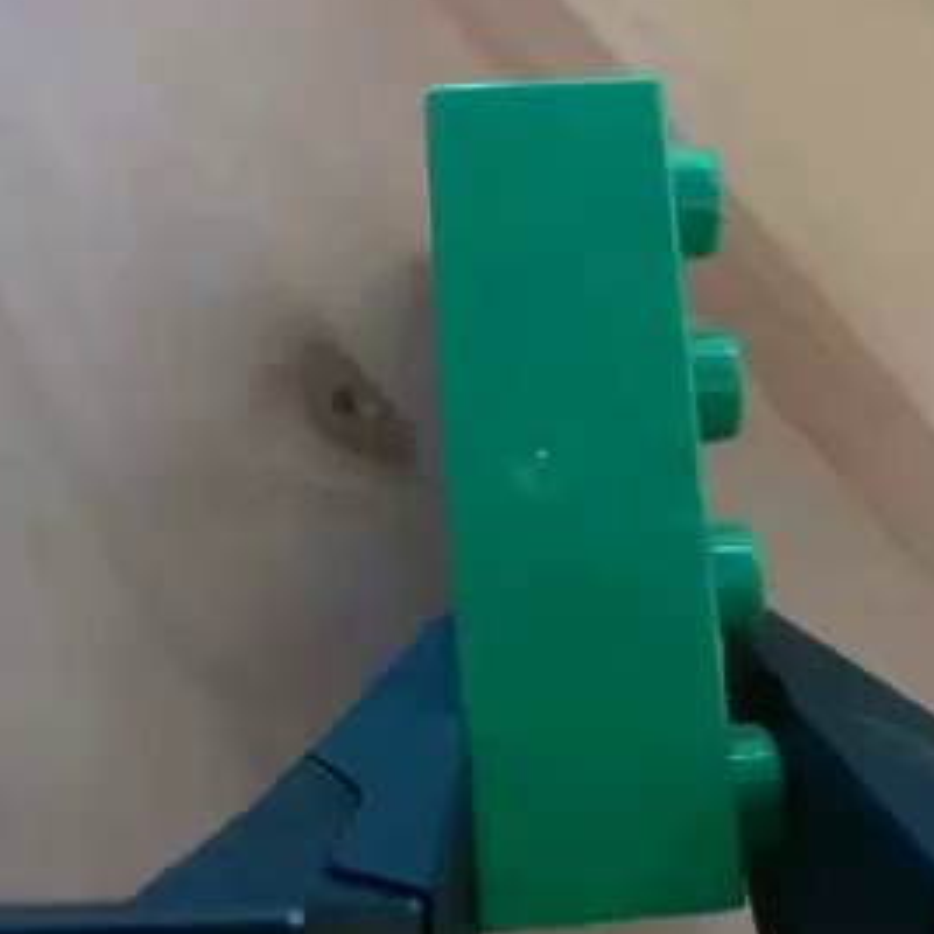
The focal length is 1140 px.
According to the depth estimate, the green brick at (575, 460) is eighty-five millimetres from the camera.
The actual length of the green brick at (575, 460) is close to sixty-three millimetres.
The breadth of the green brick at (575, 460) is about nineteen millimetres.
